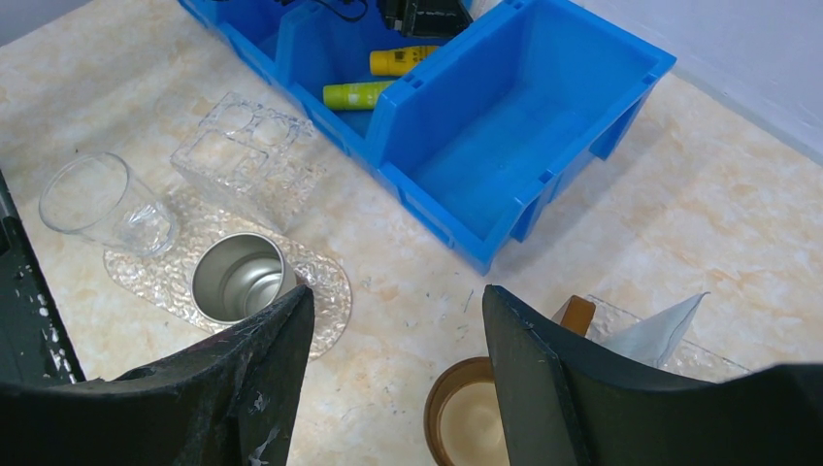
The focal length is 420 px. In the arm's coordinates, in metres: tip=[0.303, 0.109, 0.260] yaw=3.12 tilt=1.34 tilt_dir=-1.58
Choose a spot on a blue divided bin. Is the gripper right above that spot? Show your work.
Blue divided bin: pixel (515, 106)
Going straight down, the gripper lands at: (421, 385)
Offset right in the picture: about 0.113 m
Offset up in the picture: about 0.304 m
Picture right, in the arm's axes = (cos(yaw), sin(yaw)) = (cos(3.12), sin(3.12)) = (-1.000, 0.022)
Picture up, in the arm's axes = (-sin(yaw), cos(yaw)) = (-0.022, -1.000)
Move = offset right * picture right + offset up * picture up = 0.113 * (-1.000, 0.022) + 0.304 * (-0.022, -1.000) = (-0.120, -0.302) m
New position = tip + move = (0.303, 0.109) + (-0.120, -0.302) = (0.183, -0.193) m
Length of the move = sqrt((-0.120)^2 + (-0.302)^2) = 0.325 m
Lined up (within 0.02 m)? 0.325 >= 0.02, so no
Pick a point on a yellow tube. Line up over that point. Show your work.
Yellow tube: pixel (389, 62)
Going straight down, the gripper lands at: (421, 385)
Offset right in the picture: about -0.033 m
Offset up in the picture: about 0.357 m
Picture right, in the arm's axes = (cos(yaw), sin(yaw)) = (cos(3.12), sin(3.12)) = (-1.000, 0.022)
Picture up, in the arm's axes = (-sin(yaw), cos(yaw)) = (-0.022, -1.000)
Move = offset right * picture right + offset up * picture up = -0.033 * (-1.000, 0.022) + 0.357 * (-0.022, -1.000) = (0.025, -0.358) m
New position = tip + move = (0.303, 0.109) + (0.025, -0.358) = (0.328, -0.249) m
Length of the move = sqrt(0.025^2 + (-0.358)^2) = 0.359 m
Lined up before the move (within 0.02 m)? 0.359 >= 0.02, so no
